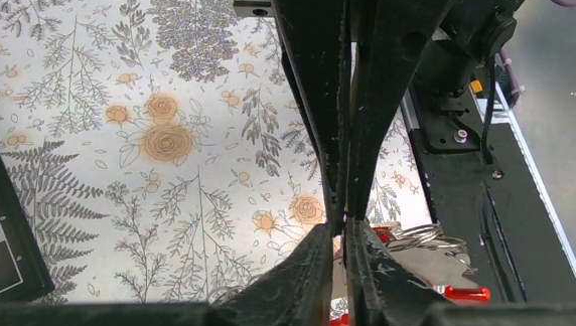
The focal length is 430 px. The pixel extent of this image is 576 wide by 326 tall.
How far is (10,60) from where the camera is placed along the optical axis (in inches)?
17.65

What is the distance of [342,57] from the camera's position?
12.0 cm

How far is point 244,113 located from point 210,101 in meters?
0.035

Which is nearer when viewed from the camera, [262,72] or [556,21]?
[262,72]

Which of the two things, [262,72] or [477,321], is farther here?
[262,72]

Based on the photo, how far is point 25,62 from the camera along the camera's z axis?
448mm

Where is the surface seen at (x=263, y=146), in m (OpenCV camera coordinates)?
(-0.022, -0.016, 0.416)

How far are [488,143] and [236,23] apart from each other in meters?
0.310

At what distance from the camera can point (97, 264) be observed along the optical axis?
34.5 centimetres

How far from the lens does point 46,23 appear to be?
479 mm

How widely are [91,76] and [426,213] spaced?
0.347 metres

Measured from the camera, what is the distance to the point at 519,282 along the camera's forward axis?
0.356m

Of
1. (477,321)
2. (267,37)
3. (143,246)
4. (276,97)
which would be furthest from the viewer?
(267,37)

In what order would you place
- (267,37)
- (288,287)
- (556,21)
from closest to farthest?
1. (288,287)
2. (267,37)
3. (556,21)

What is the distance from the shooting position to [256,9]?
17.5cm

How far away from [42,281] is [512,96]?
486 mm

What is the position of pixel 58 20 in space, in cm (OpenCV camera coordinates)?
(-23.4, -14.7, 48.3)

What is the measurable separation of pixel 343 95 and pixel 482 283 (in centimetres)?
30.1

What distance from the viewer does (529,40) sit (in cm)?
54.2

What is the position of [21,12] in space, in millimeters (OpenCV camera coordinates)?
(-270, -154, 484)

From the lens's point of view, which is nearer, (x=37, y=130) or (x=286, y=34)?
(x=286, y=34)

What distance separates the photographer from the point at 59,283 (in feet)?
1.102

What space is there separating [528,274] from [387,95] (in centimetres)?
32.1
